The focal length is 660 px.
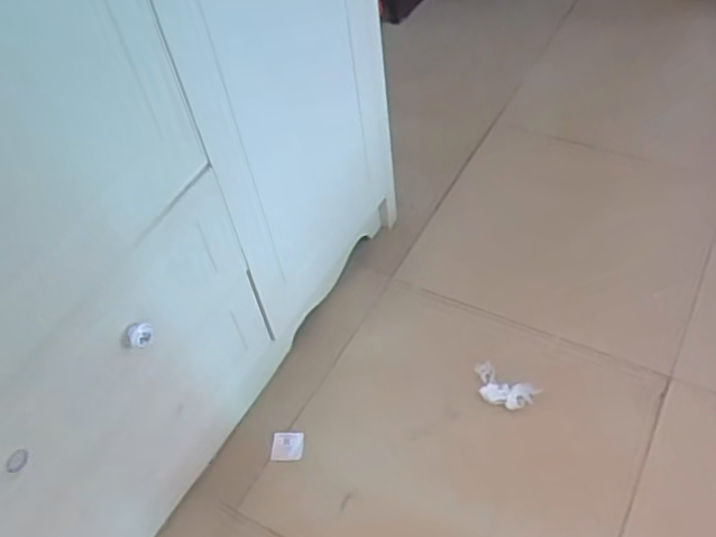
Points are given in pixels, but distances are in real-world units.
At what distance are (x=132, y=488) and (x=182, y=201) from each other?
461 millimetres

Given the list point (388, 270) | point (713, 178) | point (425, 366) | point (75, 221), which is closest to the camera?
point (75, 221)

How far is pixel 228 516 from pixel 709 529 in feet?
2.627

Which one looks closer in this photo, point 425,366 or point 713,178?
point 425,366

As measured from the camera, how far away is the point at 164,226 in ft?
3.067

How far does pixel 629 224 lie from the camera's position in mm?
1661

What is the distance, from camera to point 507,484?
3.837 feet

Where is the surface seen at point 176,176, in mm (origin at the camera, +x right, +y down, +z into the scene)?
(-248, -125, 905)

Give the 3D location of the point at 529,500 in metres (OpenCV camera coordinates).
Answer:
(0.297, 0.402, 1.150)

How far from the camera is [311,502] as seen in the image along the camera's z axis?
1168 millimetres

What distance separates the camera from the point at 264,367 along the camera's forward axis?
124.9cm

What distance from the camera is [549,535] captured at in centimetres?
111.4

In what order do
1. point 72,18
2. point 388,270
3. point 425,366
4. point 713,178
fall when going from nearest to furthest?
1. point 72,18
2. point 425,366
3. point 388,270
4. point 713,178

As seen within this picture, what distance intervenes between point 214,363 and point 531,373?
60.6 cm

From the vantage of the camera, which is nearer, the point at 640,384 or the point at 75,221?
the point at 75,221

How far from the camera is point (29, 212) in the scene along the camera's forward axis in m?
0.815

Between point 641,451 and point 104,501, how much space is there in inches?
35.51

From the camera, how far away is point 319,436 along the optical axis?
125.2cm

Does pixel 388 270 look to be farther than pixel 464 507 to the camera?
Yes

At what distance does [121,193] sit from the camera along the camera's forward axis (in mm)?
870

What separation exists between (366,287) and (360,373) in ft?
0.680

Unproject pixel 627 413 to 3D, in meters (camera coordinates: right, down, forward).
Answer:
(0.498, 0.268, 1.222)

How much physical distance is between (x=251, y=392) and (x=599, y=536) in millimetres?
655
